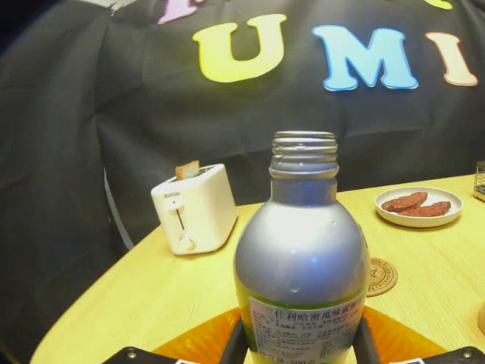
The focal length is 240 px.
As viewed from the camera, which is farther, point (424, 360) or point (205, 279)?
point (205, 279)

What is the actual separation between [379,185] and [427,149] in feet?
0.764

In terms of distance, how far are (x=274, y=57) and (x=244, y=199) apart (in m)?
0.526

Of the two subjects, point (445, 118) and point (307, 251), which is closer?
point (307, 251)

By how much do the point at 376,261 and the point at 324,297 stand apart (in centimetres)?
27.5

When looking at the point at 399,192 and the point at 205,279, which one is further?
the point at 399,192

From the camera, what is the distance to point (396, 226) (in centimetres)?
37.2

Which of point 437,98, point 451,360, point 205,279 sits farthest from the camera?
point 437,98

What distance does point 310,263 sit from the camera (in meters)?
0.078

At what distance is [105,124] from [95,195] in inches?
11.69

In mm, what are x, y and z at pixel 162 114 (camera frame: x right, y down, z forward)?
(-273, -259, 748)

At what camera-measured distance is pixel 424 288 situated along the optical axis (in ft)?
0.666

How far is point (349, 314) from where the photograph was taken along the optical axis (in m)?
0.080

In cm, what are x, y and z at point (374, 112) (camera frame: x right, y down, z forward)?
(39.0, -26.3, 64.4)

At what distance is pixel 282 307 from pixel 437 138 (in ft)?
2.830

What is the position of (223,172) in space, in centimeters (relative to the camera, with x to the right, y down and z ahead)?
(-4.4, -2.5, 54.4)

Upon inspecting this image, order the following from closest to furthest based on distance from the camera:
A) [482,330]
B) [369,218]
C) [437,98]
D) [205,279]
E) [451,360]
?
[451,360]
[482,330]
[205,279]
[369,218]
[437,98]

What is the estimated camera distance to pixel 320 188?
8.9 cm

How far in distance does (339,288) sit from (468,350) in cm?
6.8

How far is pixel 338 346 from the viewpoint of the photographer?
8.3 cm

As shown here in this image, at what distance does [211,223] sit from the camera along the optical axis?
439mm

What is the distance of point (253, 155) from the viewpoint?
72.6 cm

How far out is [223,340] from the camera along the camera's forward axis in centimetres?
9.3
